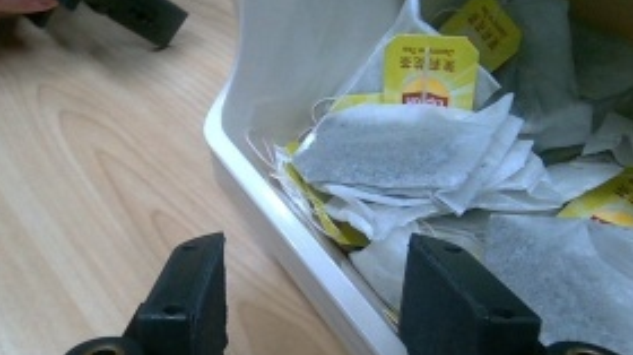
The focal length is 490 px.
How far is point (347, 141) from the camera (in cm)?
17.0
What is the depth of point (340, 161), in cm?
17.2
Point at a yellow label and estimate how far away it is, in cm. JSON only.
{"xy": [480, 21], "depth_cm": 20.0}
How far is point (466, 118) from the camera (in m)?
0.166
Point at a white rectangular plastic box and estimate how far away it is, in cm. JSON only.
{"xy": [315, 23], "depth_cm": 17.7}
